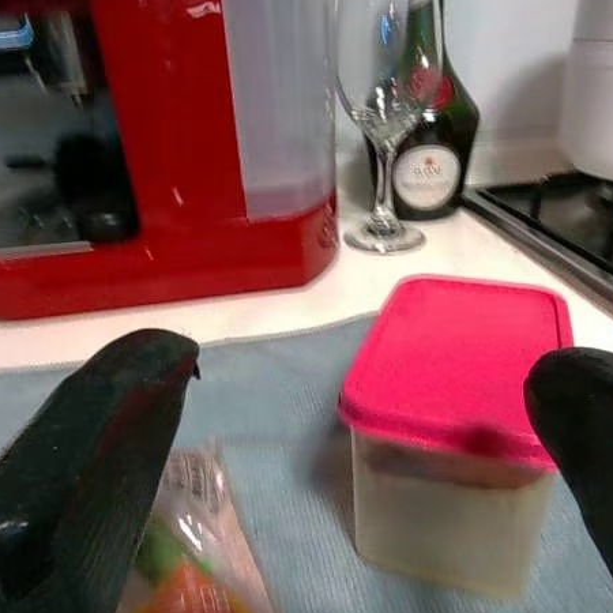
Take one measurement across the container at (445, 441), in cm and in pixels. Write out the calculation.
Real size ≈ 10.4 cm
Endpoints: (428, 579), (467, 281)
Size in the image = √((467 − 428)² + (579 − 281)²) = 301 px
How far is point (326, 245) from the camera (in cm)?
39.9
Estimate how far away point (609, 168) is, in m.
0.41
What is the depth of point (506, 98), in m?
0.57
